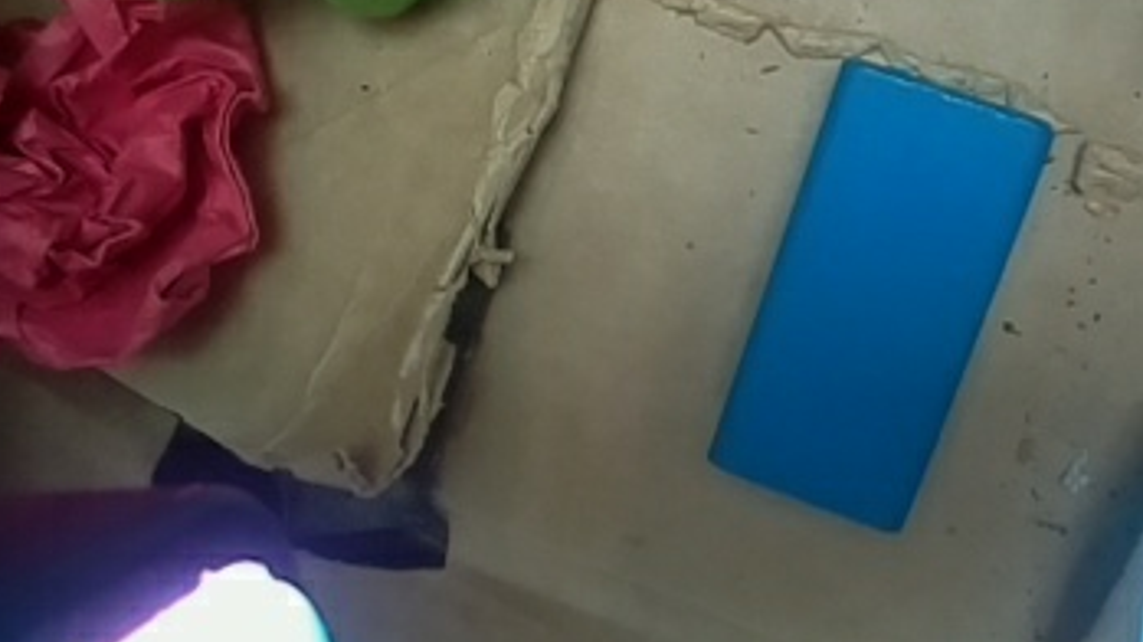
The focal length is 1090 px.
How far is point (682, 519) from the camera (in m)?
0.173
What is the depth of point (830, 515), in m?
0.171
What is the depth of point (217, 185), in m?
0.158
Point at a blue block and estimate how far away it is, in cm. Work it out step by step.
Location: (918, 185)
Opposite edges: (805, 499), (952, 92)
Apparent size = sqrt((952 - 805)**2 + (499 - 92)**2) = 433 px
Real size ~ 6.6 cm
Distance = focal length * real size / apparent size = 1090 * 6.6 / 433 = 16.6 cm
